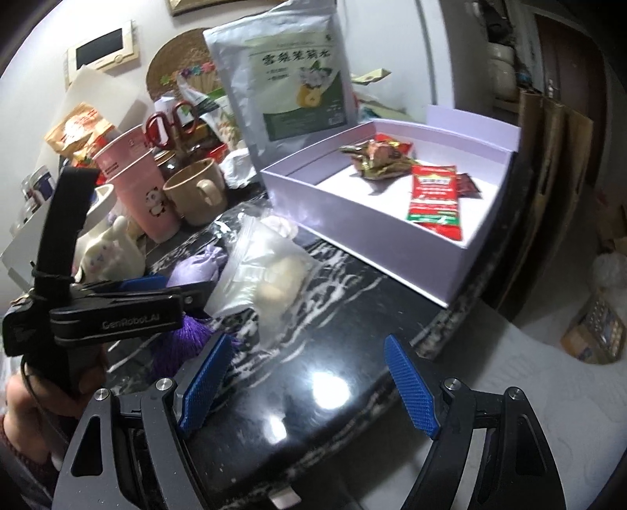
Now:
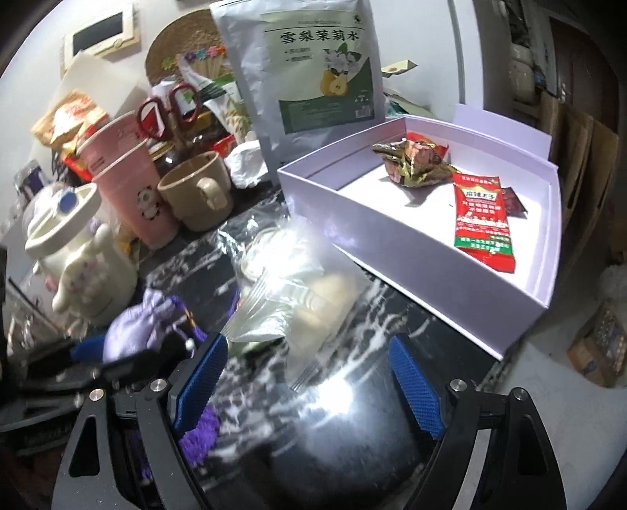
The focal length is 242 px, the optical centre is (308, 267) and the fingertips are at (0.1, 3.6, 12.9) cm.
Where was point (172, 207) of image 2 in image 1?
[175, 205]
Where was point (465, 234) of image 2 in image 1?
[416, 212]
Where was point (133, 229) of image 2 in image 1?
[141, 225]
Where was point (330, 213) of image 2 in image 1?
[302, 202]
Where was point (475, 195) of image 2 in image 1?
[430, 181]
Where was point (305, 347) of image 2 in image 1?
[270, 309]
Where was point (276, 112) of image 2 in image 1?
[261, 124]
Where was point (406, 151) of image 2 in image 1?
[368, 149]
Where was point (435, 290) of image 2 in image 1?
[388, 255]
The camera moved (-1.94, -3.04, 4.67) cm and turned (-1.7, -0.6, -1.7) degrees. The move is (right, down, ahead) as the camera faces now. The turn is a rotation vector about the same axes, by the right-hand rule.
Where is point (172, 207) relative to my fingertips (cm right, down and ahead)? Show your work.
In image 1: (175, 205)
Lens distortion: too large to triangulate
Estimated depth ≈ 24.1 cm
Right of the camera ≈ -15.7 cm
Down from the camera ≈ -6.9 cm
Offset = (right, down, depth) − fingertips = (-15.7, -6.9, 24.1) − (0.1, 3.6, 12.9) = (-15.8, -10.5, 11.2) cm
Between the fingers? no
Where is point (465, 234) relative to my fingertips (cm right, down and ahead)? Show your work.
In image 1: (416, 212)
Lens distortion: too large to triangulate
Estimated depth ≈ 16.7 cm
Right of the camera ≈ 12.8 cm
Down from the camera ≈ -2.7 cm
Offset = (right, down, depth) − fingertips = (12.8, -2.7, 16.7) − (0.1, 3.6, 12.9) = (12.7, -6.3, 3.8) cm
Between the fingers? no
